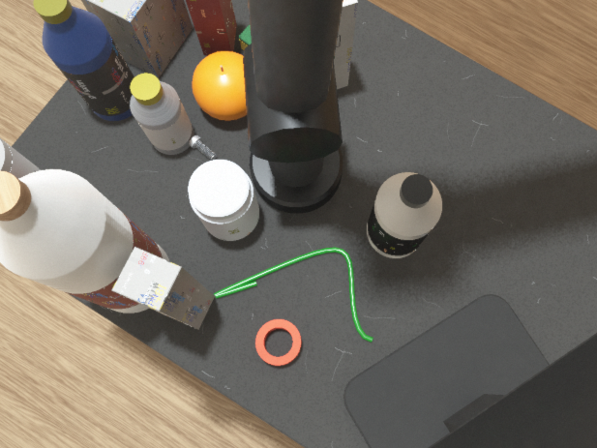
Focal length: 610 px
Input: the depth at the bolt at x=201, y=147?
Output: 74.0cm
Input: For this image, determine the depth of the bottle at x=161, y=114.
Output: 65.9cm
Input: distance camera the box at x=164, y=287
Output: 52.5cm
